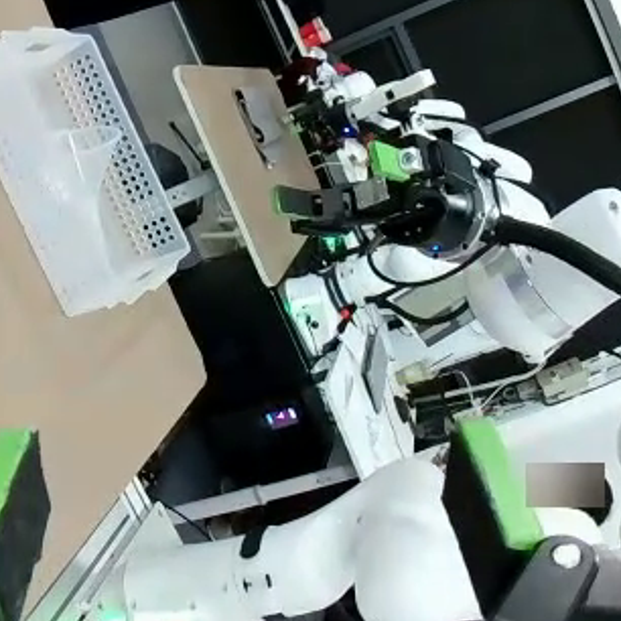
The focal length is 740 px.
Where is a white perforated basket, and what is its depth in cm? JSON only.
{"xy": [51, 169], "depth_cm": 67.3}
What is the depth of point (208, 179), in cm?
178.7
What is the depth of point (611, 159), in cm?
448.7
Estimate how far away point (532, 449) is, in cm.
405.5
